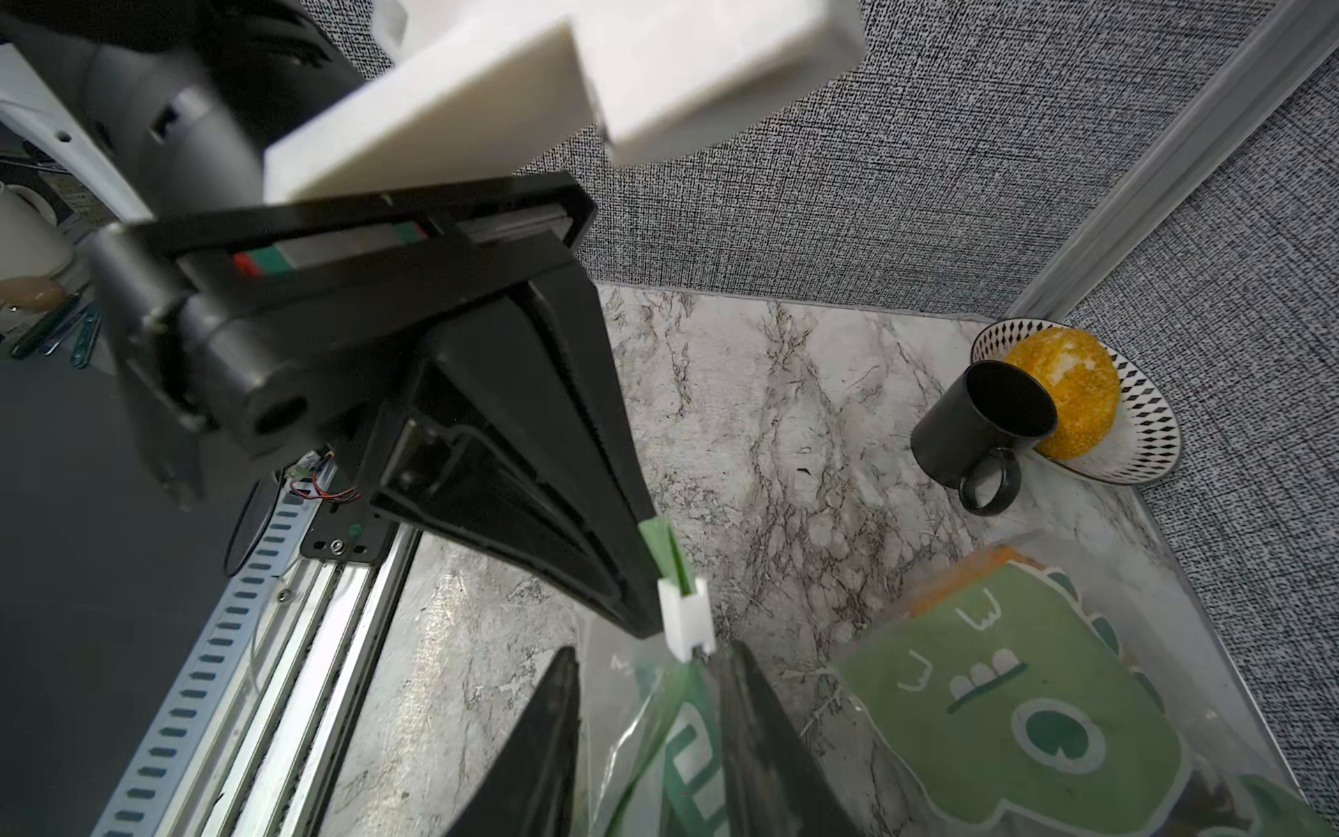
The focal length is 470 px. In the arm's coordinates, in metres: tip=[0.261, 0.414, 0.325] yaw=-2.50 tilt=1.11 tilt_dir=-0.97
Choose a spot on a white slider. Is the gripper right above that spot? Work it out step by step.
White slider: at (685, 609)
Going straight down, the gripper lands at: (617, 752)
Error right in the picture ≈ 0.006 m
Error up in the picture ≈ 0.010 m
Picture right, in the arm's axes = (cos(yaw), sin(yaw)) = (cos(-2.50), sin(-2.50)) = (-0.801, -0.598)
Picture up, in the arm's axes = (-sin(yaw), cos(yaw)) = (0.598, -0.801)
Move = error right × picture right + error up × picture up = 0.006 × (-0.801, -0.598) + 0.010 × (0.598, -0.801) = (0.001, -0.012) m
New position = tip + move = (0.261, 0.414) + (0.001, -0.012) = (0.262, 0.402) m
Distance to move = √(0.001² + (-0.012)²) = 0.012 m
Lined up (within 0.02 m)? 0.012 < 0.02, so yes
